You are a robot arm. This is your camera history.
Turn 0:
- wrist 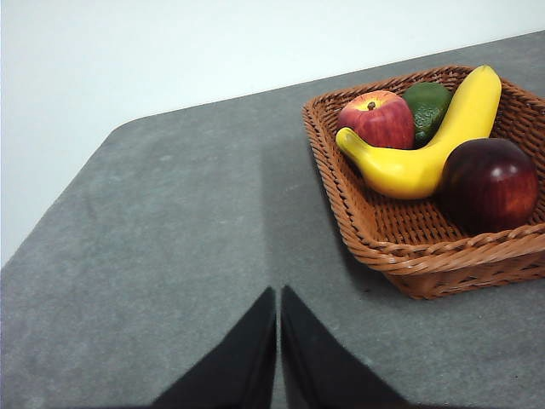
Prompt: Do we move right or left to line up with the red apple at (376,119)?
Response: My answer: right.

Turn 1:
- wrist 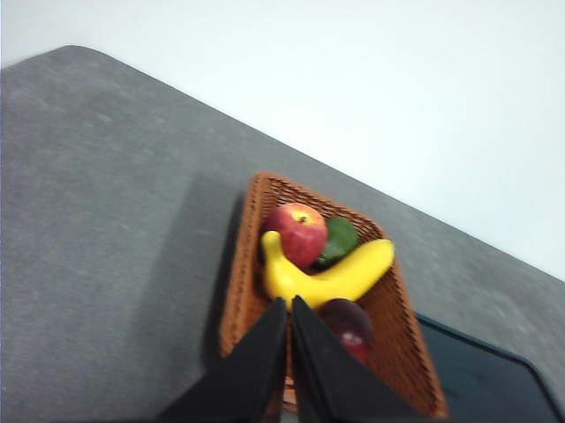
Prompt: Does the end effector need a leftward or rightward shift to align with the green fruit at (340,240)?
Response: From what I can see, right.

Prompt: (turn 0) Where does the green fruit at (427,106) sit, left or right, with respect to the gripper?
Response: It's right for the green fruit at (427,106).

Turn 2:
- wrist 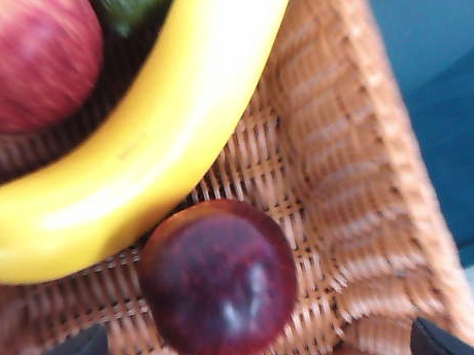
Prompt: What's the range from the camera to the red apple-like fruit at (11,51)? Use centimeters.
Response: Maybe 14.9 cm.

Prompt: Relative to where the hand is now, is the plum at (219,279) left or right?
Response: That's left.

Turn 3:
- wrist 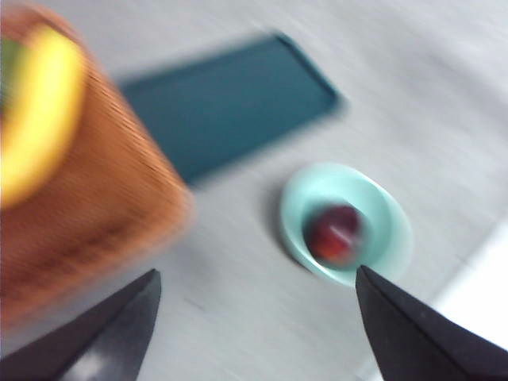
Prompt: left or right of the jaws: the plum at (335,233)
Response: The plum at (335,233)? right.

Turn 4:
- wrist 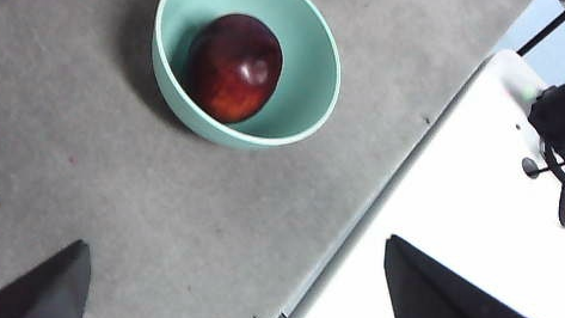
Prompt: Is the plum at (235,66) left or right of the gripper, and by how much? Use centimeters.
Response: 0.3 cm left, approximately.

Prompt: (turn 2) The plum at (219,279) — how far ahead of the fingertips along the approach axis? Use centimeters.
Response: The plum at (219,279) is 3.1 cm ahead.

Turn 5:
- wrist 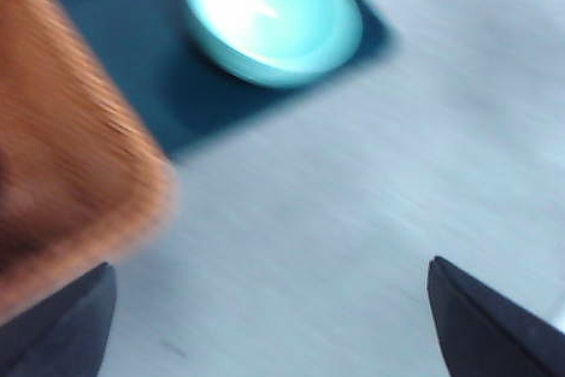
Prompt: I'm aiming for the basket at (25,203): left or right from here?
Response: Confirmed: left.

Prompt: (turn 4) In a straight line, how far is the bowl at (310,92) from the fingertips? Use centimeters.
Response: Distance is 23.5 cm.

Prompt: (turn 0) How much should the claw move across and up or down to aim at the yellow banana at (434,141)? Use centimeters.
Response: Adjust 12.8 cm right and 0.8 cm up.

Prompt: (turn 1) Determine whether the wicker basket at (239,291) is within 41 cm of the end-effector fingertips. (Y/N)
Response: Y

